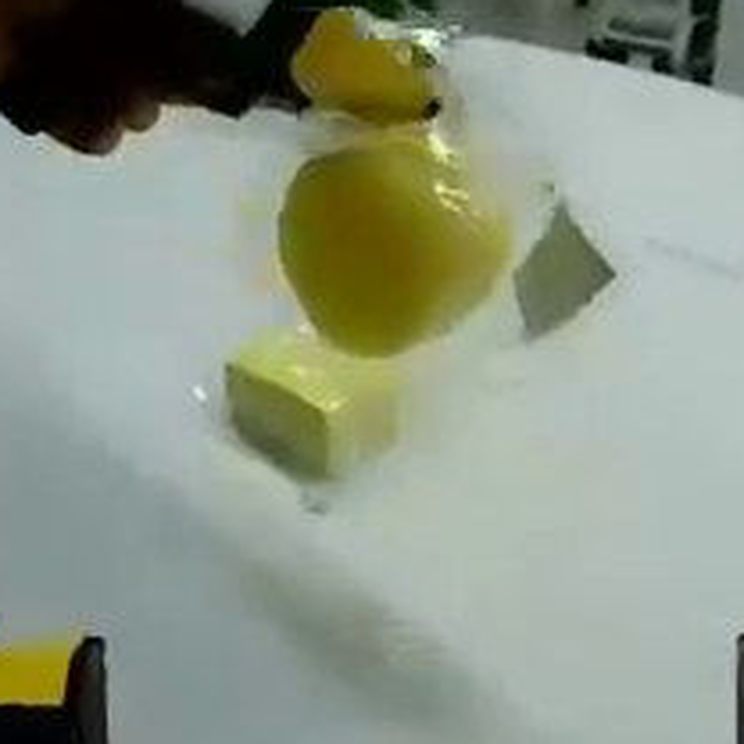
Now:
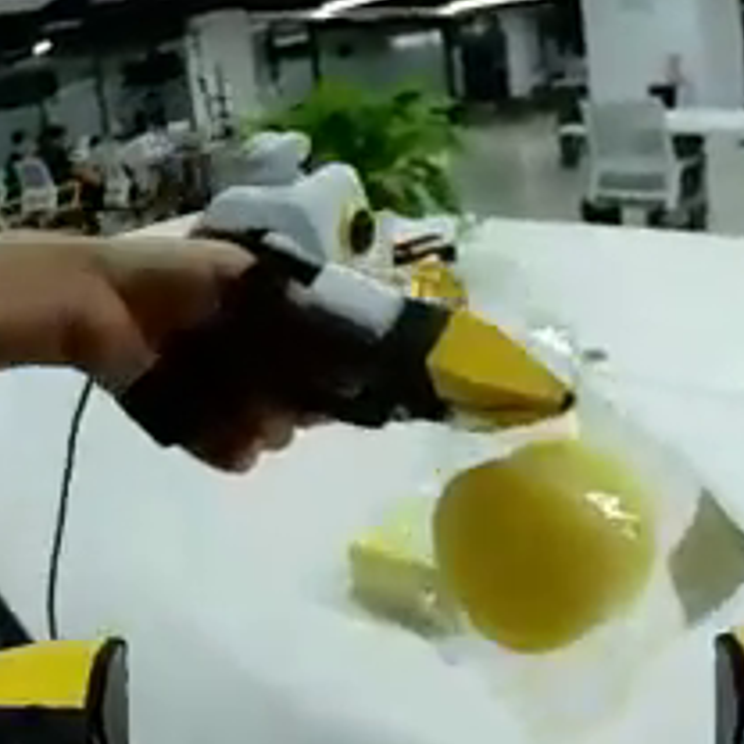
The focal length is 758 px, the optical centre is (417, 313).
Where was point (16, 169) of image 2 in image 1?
out of view
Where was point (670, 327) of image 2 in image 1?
[641, 171]
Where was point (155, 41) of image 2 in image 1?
out of view
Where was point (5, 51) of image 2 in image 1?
out of view
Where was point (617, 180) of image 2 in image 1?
[627, 24]
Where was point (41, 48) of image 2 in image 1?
out of view
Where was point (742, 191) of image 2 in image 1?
out of view
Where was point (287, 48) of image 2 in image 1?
out of view
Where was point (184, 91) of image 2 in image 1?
out of view
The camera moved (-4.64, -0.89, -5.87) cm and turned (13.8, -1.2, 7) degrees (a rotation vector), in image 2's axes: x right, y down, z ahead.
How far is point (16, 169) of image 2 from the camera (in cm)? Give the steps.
In image 1: out of view, so can't triangulate
Depth by eye ≈ 509.3 cm
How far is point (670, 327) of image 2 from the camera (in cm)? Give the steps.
In image 1: (641, 171)
Lens distortion: too large to triangulate
Depth by eye ≈ 85.1 cm
